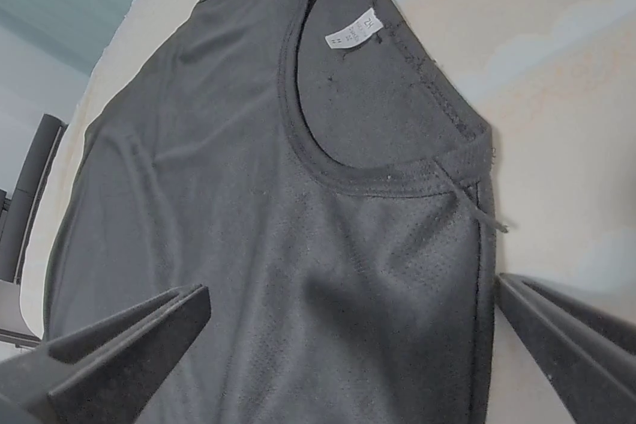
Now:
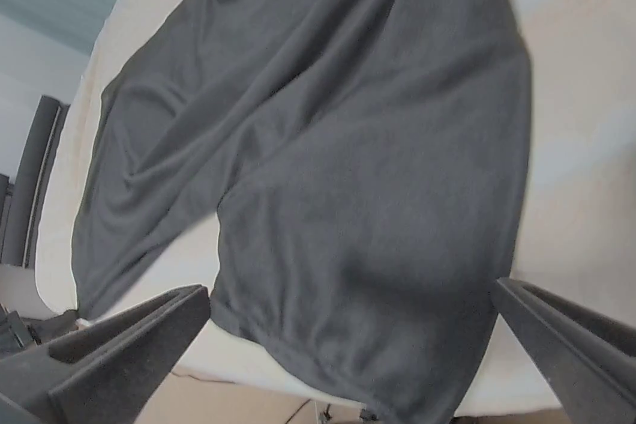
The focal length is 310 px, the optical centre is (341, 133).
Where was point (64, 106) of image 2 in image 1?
[63, 127]
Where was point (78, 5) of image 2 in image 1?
[82, 28]
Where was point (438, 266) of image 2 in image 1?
[306, 396]
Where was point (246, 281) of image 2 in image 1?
hidden
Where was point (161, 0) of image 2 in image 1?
[145, 42]
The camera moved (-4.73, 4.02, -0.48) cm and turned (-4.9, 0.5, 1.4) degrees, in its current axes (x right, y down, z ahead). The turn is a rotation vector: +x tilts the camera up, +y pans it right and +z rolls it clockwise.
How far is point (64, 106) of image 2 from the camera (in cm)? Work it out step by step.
Match in image 1: (63, 127)
Lens distortion: too large to triangulate
Depth ≈ 179.3 cm
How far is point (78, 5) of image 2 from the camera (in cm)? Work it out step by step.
Match in image 1: (82, 28)
Lens distortion: too large to triangulate
Depth ≈ 163.9 cm
